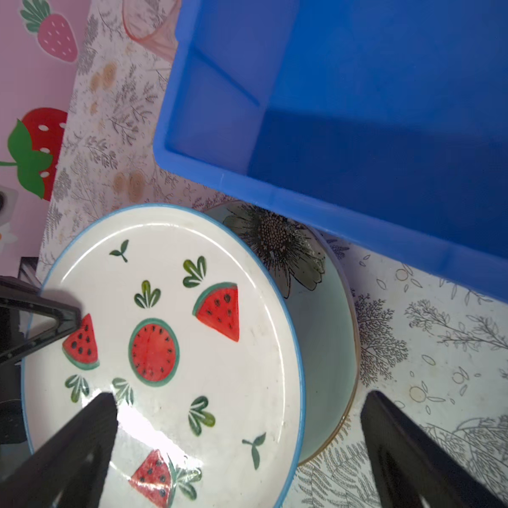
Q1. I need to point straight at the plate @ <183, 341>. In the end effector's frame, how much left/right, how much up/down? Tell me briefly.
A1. Move the gripper 34 millimetres left and 46 millimetres down.

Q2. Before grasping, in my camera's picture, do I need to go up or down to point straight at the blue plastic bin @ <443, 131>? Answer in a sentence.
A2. In the camera picture, the vertical way to aim at the blue plastic bin @ <443, 131> is up.

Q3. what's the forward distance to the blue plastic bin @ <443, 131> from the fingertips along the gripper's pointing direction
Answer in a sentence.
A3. Looking down the gripper's axis, the fingertips are behind the blue plastic bin @ <443, 131> by 126 millimetres.

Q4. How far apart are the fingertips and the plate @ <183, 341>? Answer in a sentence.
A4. The separation between the fingertips and the plate @ <183, 341> measures 97 millimetres.

